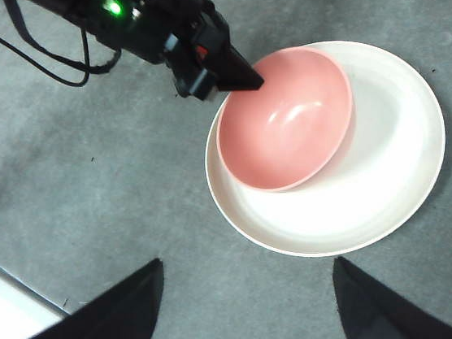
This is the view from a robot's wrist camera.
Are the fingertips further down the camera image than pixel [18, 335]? No
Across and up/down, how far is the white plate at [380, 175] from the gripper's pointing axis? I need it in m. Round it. 0.11 m right / 0.03 m down
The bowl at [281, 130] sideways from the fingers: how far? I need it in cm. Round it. 3 cm right
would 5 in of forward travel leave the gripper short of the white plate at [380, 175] Yes
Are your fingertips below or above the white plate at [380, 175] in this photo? Below
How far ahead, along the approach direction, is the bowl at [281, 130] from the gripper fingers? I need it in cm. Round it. Approximately 23 cm
